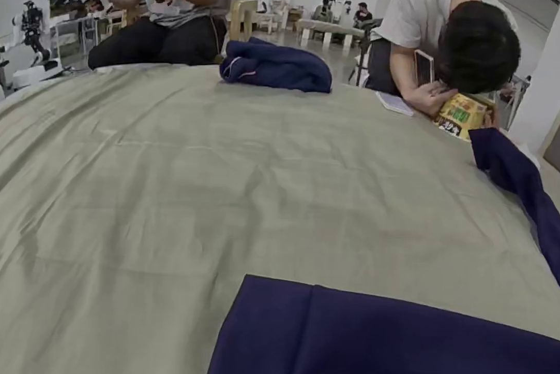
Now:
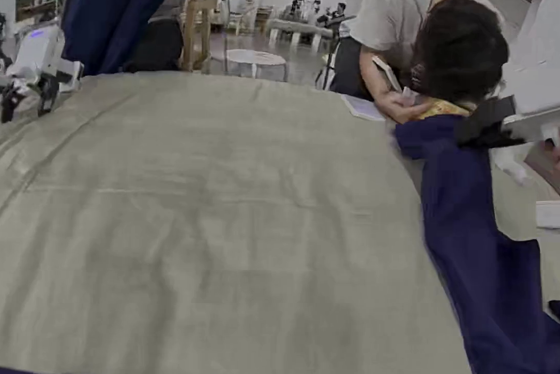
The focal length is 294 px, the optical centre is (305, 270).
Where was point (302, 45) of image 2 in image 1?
[334, 45]
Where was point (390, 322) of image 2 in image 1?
[412, 243]
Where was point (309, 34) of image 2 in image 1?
[341, 34]
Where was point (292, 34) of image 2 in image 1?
[324, 34]
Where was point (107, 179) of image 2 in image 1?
[191, 141]
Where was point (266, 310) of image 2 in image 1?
[324, 225]
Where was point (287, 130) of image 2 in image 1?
[330, 116]
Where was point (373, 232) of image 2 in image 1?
[400, 188]
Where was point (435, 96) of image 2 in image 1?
[456, 92]
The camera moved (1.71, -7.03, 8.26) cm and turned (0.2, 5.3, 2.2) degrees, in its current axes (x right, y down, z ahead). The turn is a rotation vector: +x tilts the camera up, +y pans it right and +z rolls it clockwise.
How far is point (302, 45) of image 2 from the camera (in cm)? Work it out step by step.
Same point in image 1: (334, 45)
Lens distortion: too large to triangulate
Depth ~ 568.0 cm
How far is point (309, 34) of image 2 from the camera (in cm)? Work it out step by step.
Same point in image 1: (341, 34)
Lens distortion: too large to triangulate
Depth ~ 549.3 cm
